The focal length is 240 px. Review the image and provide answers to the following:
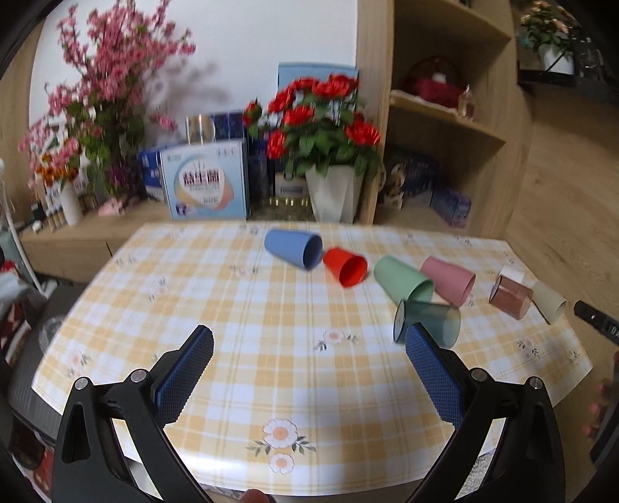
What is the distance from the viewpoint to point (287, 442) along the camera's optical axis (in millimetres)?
208

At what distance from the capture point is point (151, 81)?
64.5cm

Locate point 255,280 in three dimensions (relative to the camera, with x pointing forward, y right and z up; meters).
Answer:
(0.441, -0.099, -0.045)

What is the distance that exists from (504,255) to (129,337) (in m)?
0.979

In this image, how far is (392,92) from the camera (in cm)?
43.1

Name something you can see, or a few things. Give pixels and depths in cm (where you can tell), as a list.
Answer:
- yellow checked tablecloth (270, 367): 29.4 cm
- red flower pot (320, 154)

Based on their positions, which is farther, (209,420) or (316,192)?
(316,192)

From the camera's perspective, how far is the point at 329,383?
0.278 meters

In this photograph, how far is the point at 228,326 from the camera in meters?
0.346

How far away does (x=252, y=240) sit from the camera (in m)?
0.560

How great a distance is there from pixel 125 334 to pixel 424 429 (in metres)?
0.470

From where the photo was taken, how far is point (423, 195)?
0.875m

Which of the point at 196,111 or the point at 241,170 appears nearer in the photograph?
the point at 241,170

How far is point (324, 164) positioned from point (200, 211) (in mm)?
432

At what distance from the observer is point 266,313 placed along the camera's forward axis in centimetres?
37.5

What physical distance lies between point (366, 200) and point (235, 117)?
487 millimetres

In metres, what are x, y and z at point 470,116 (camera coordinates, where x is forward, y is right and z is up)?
(0.536, 0.526, 0.454)

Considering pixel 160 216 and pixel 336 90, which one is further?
pixel 160 216
